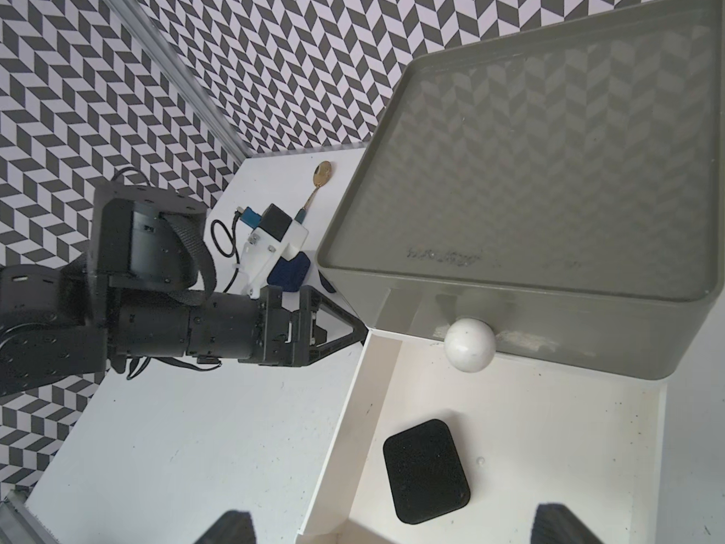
Question: Is the box seen at <563, 428> to the gripper's left or to its right?
Answer: That's right.

Question: Horizontal alignment with the white knob requires moving which way, left or right?
Answer: That's right.

Question: How far back from the lens is the box seen at <563, 428>, in mm? Roughly is fine.
Answer: The camera is 263 mm from the box seen at <563, 428>.

